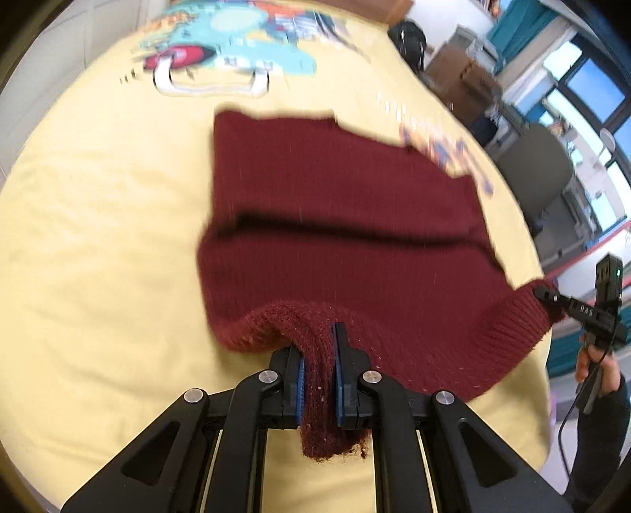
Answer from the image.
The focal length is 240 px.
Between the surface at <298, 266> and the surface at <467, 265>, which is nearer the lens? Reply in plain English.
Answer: The surface at <298, 266> is nearer the lens.
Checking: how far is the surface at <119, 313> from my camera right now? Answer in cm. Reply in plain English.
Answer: 17.7 centimetres, roughly.
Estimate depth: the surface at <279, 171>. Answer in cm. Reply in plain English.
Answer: The camera is 27.3 centimetres from the surface at <279, 171>.
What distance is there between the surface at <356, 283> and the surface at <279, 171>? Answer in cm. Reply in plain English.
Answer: approx 15.9 centimetres
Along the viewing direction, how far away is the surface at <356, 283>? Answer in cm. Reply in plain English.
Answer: About 26.2 centimetres from the camera.
